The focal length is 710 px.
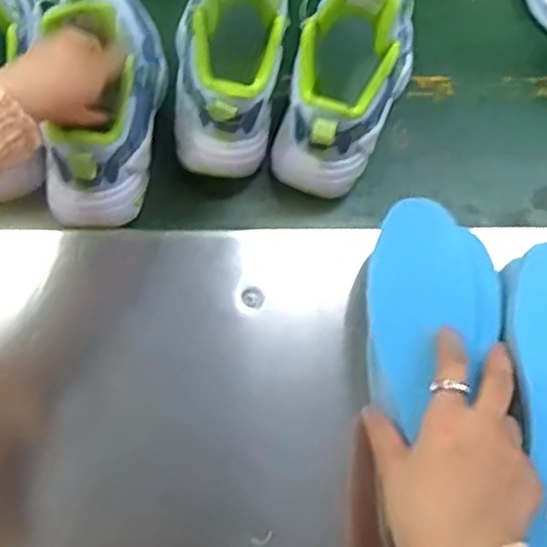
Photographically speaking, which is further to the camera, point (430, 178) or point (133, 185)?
point (430, 178)

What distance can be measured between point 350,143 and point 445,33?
0.222 meters

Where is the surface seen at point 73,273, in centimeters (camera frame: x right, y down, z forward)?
(-15.8, -0.2, 55.0)

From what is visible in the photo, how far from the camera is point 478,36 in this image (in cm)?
70.1

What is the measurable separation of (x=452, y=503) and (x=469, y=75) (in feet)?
1.373

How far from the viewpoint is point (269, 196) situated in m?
0.606

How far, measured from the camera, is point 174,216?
0.592 meters

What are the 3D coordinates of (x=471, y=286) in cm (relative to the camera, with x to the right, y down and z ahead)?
(13.8, 0.7, 51.9)

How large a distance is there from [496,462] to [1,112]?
0.342m

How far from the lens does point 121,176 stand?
21.15 inches

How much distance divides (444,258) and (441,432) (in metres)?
0.130

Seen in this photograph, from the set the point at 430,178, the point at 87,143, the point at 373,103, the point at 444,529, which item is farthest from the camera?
the point at 430,178

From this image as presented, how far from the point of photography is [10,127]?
1.258ft

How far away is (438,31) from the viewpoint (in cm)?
69.2

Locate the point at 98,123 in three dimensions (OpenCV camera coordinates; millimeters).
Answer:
(-125, -107, 486)

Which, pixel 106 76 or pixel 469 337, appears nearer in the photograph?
pixel 106 76

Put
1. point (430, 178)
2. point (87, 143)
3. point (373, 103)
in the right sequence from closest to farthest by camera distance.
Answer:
point (87, 143) < point (373, 103) < point (430, 178)

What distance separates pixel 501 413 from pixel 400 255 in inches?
4.74

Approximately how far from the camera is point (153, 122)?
0.586 meters

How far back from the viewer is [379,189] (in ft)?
2.030

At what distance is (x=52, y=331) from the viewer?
0.555 metres

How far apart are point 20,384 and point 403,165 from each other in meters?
0.370

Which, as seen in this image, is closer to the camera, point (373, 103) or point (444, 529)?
point (444, 529)
